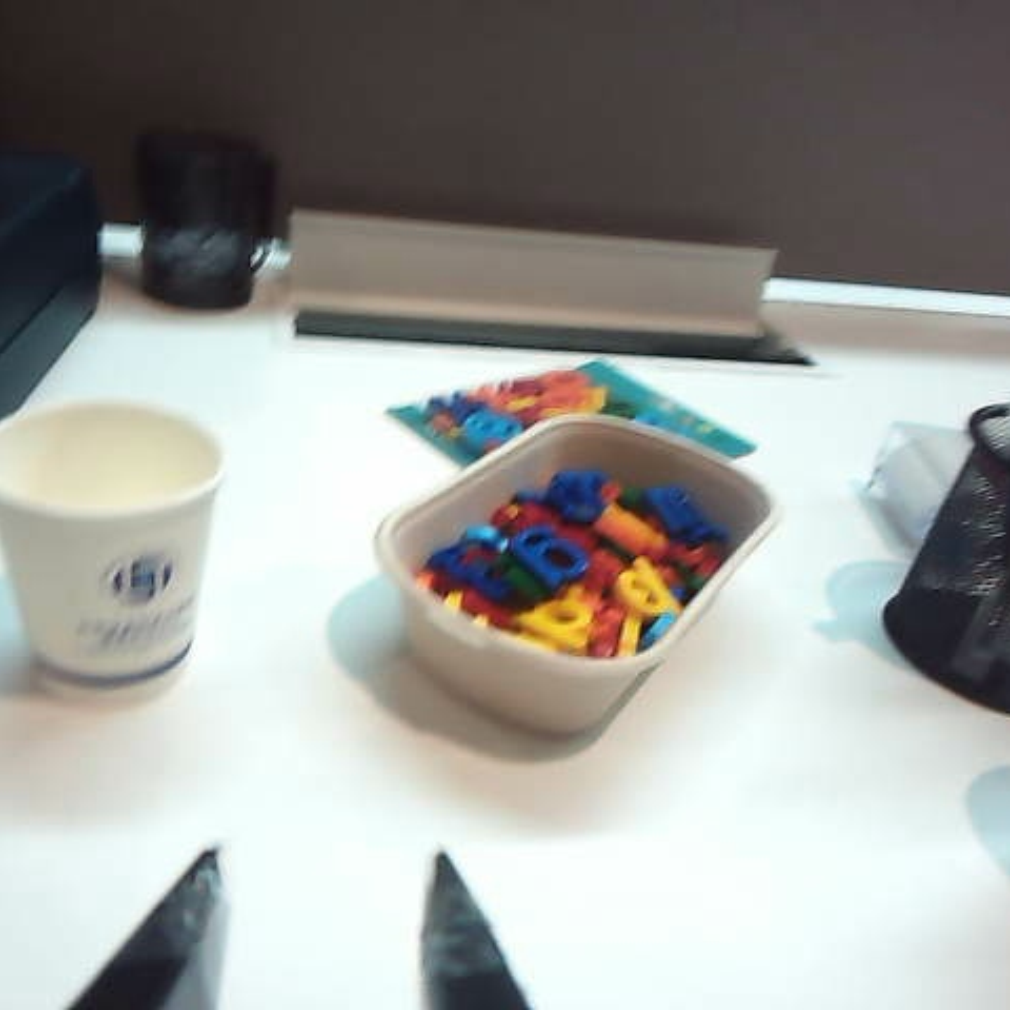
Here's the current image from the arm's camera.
Which is farther away in this picture, the paper cup at x=106, y=537 or the pen container at x=992, y=569?
Answer:
pen container
Could you tell me the width of the black mug at x=207, y=217, in cm? Roughly is fine.
Answer:
9
Let me check the distance from the black mug at x=207, y=217 to the pen container at x=992, y=569. Measure in cm. Roughly is fine.
Answer:
47
